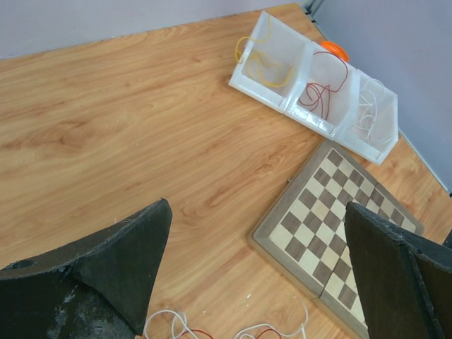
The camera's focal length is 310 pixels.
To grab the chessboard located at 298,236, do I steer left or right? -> right
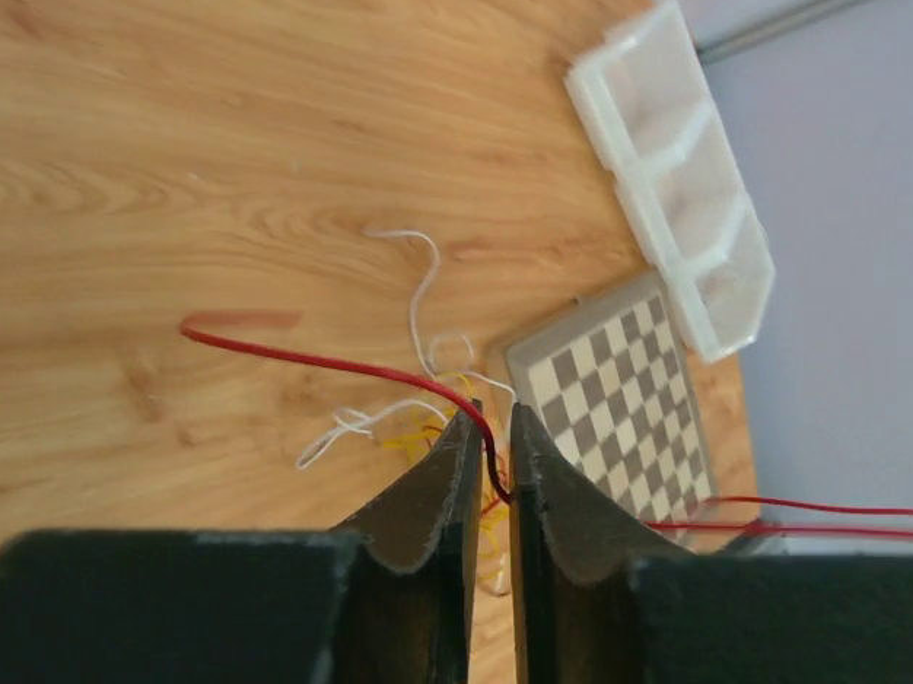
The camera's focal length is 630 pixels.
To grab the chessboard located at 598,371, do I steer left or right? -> right
